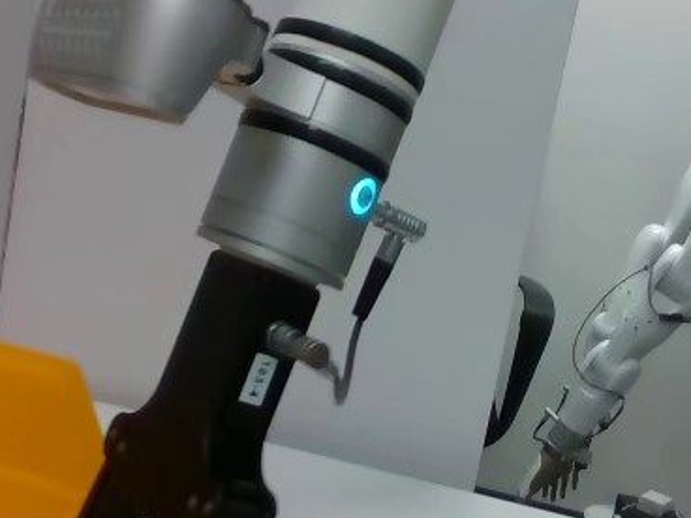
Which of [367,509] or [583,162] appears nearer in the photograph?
[367,509]

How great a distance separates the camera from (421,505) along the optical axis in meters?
0.790

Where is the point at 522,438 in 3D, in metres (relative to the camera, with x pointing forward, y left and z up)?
(2.556, -0.399, -0.404)

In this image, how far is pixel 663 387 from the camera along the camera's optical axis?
8.349 ft

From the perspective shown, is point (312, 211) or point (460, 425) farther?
point (460, 425)

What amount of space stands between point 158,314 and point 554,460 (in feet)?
4.406

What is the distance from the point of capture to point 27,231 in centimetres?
90.8

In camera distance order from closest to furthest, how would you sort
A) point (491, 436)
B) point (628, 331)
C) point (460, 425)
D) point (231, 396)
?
point (231, 396) → point (460, 425) → point (628, 331) → point (491, 436)

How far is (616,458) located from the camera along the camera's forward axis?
2579 millimetres

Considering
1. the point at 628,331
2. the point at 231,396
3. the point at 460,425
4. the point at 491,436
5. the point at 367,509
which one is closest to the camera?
the point at 231,396

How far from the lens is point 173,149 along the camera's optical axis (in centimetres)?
88.4

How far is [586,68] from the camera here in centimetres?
249.4

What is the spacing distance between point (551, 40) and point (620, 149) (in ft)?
5.645

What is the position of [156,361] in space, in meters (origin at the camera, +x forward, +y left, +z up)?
(0.908, 0.149, -0.081)

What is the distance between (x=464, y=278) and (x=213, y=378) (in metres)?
0.483

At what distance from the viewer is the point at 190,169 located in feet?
2.900

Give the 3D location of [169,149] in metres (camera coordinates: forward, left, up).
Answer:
(0.884, 0.134, 0.084)

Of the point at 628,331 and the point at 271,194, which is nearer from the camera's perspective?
the point at 271,194

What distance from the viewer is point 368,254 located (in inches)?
34.51

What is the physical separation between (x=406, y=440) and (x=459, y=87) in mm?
275

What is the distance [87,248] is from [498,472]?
5.969 ft

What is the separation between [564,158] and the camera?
8.276ft

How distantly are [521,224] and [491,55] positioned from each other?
0.128 metres
